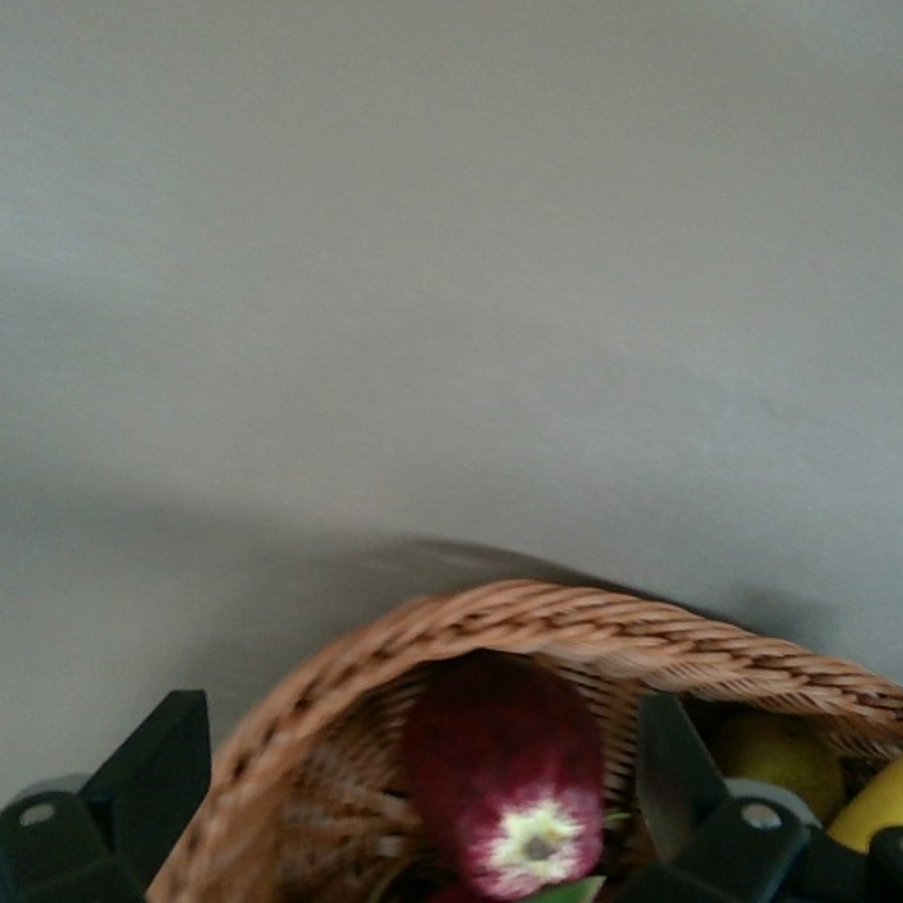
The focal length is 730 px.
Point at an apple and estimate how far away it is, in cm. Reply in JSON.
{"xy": [505, 776], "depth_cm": 22.7}
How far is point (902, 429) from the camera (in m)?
0.321
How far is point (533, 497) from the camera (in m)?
0.297
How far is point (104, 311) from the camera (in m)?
0.262
